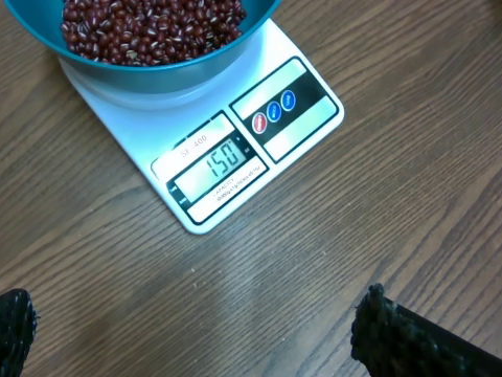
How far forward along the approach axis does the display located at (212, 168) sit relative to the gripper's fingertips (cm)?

15.6 centimeters

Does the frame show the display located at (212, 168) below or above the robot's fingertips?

Above

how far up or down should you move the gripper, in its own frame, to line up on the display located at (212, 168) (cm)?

Down by 2.1 centimeters

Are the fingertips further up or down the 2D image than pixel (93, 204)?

Down

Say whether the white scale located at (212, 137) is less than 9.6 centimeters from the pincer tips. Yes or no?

No

